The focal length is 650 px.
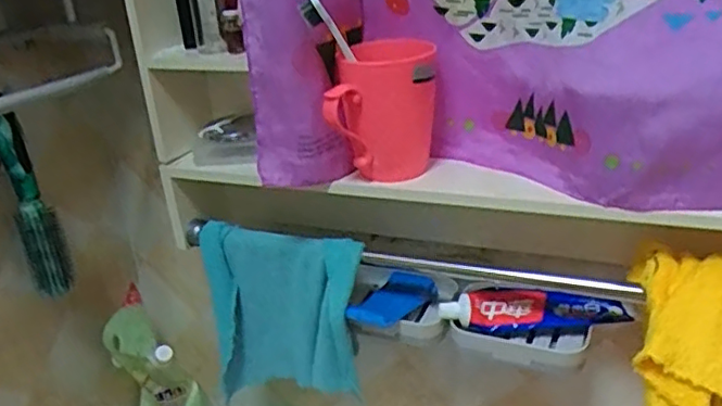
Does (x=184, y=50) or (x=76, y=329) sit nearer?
(x=184, y=50)

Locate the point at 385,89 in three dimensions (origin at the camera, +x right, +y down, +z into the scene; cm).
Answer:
(2.0, -9.1, 52.8)

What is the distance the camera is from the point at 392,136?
0.56 metres

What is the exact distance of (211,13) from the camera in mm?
626

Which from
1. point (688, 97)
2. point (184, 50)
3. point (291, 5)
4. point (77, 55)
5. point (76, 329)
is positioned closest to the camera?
point (688, 97)

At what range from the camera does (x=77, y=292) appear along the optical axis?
0.81 metres

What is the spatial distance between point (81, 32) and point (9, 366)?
0.38 m

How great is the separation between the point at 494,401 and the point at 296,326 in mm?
255

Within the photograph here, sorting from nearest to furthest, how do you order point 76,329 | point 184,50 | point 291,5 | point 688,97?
point 688,97 < point 291,5 < point 184,50 < point 76,329

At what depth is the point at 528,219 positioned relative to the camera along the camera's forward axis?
2.173 ft

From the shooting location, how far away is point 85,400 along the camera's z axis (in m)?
0.81

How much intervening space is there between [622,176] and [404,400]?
1.410ft

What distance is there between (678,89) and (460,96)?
203 millimetres

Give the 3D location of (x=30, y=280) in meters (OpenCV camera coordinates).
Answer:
(-0.360, 0.085, 0.706)

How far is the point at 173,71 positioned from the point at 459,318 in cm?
35.9

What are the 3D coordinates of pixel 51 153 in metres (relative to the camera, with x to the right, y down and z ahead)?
(-0.348, -0.055, 0.734)

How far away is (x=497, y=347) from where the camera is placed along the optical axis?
0.59 metres

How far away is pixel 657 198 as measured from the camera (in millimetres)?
483

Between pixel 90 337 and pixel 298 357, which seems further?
pixel 90 337

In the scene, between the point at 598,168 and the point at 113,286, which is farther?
the point at 113,286

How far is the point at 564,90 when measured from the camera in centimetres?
50.4

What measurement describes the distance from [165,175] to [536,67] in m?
0.38

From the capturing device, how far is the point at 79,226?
2.645ft
